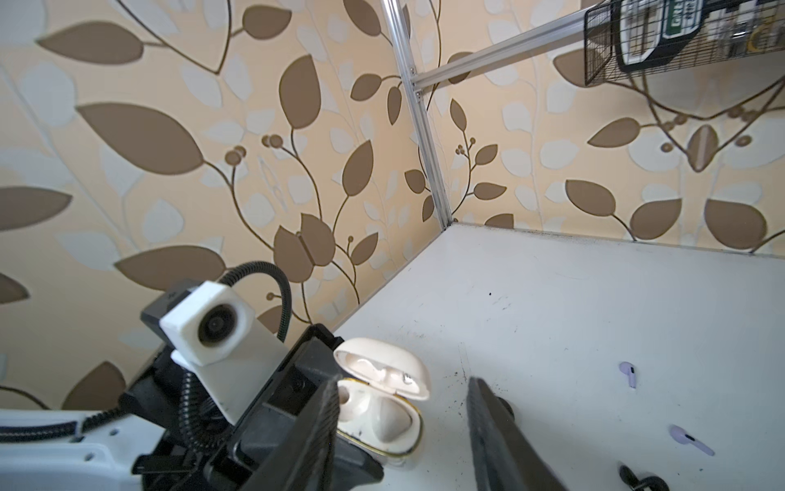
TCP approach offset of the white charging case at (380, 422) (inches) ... 0.7
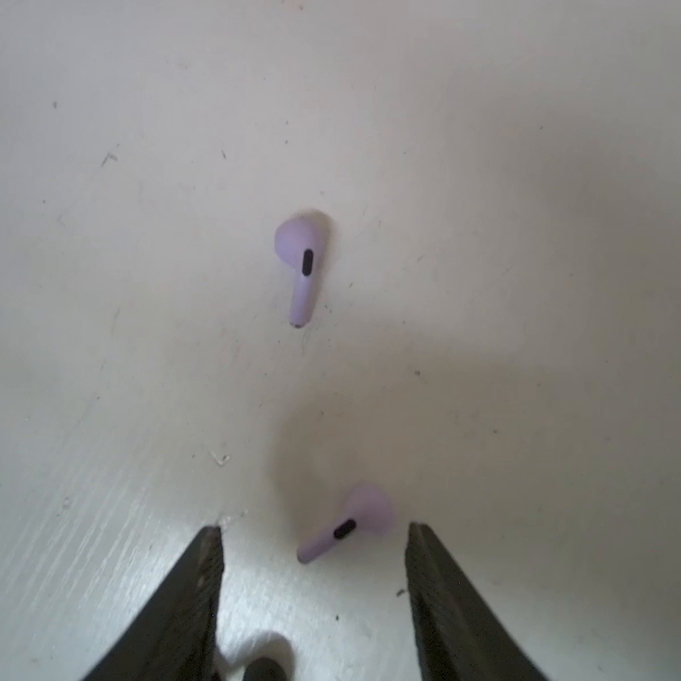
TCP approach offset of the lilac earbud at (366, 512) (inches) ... 1.0
